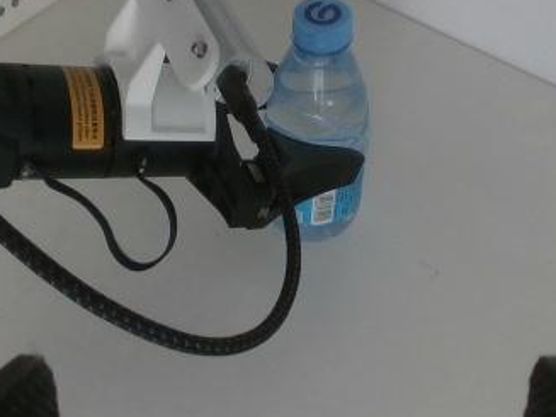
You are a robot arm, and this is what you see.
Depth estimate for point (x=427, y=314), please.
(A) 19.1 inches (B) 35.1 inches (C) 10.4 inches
(A) 19.1 inches
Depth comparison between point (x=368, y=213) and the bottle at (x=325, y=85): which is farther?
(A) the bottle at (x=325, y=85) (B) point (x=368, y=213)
(B) point (x=368, y=213)
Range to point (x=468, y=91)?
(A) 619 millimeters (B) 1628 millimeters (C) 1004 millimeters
(A) 619 millimeters
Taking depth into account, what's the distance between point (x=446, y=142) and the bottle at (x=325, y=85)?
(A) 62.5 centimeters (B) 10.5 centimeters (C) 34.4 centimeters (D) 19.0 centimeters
(D) 19.0 centimeters
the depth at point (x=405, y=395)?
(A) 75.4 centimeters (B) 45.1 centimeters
(B) 45.1 centimeters
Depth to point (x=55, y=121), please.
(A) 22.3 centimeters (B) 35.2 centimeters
(B) 35.2 centimeters
